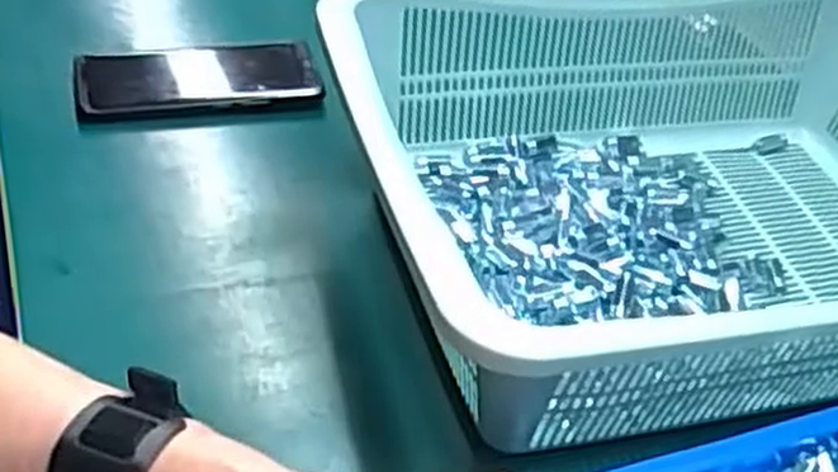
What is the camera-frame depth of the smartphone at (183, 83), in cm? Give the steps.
Opposite edges: (73, 91), (318, 72)
Real span across the view ≈ 17.5 cm
Apparent span = sqrt((318 - 73)^2 + (91 - 72)^2) = 246 px
Focal length ≈ 1000 px
Depth = focal length * real span / apparent span = 1000 * 17.5 / 246 = 71.1 cm
